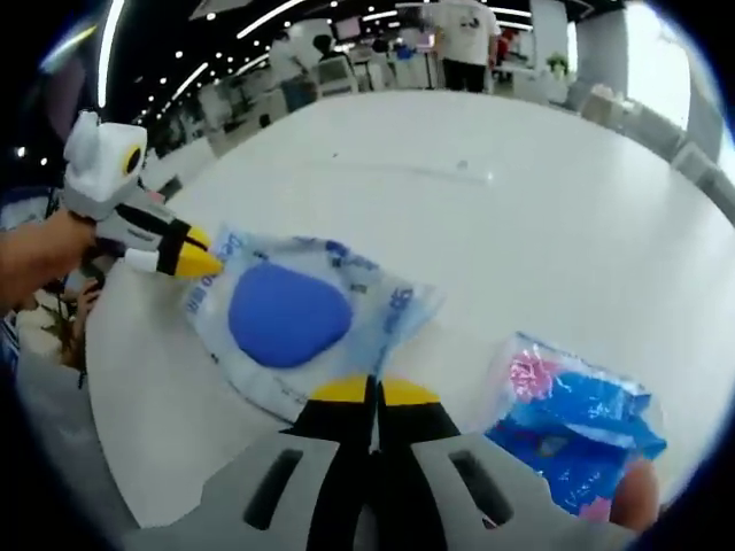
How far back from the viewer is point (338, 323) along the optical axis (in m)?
0.150

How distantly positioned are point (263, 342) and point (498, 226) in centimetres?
21.7

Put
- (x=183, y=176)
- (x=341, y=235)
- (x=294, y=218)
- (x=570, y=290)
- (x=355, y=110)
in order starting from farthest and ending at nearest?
1. (x=183, y=176)
2. (x=355, y=110)
3. (x=294, y=218)
4. (x=341, y=235)
5. (x=570, y=290)

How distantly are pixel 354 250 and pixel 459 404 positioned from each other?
5.82 inches

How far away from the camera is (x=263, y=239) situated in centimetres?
21.3

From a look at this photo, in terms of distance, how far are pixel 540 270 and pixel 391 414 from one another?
0.161m

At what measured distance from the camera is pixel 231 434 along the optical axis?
122mm

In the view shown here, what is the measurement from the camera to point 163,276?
262 mm

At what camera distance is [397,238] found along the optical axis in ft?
0.695

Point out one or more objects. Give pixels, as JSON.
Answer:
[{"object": "blue packet", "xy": [574, 419]}]

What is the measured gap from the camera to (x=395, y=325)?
13.6cm

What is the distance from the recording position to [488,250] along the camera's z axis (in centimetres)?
18.3

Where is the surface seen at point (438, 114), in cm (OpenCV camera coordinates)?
(14.6, -34.7, 44.3)

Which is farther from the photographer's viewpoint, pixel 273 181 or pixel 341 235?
pixel 273 181

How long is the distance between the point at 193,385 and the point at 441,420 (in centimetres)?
19.8

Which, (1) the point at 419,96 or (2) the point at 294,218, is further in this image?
(1) the point at 419,96

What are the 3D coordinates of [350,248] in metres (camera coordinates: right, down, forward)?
(-0.019, -0.020, 0.215)

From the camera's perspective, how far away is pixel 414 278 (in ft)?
0.595
